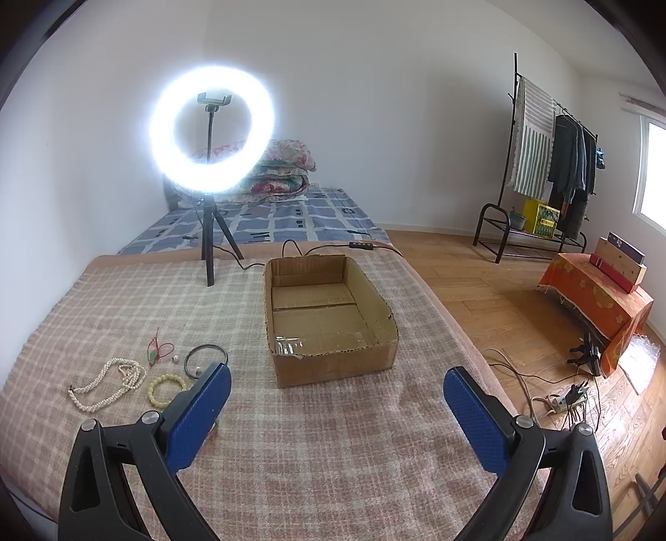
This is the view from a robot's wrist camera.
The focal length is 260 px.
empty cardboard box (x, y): <329, 316>
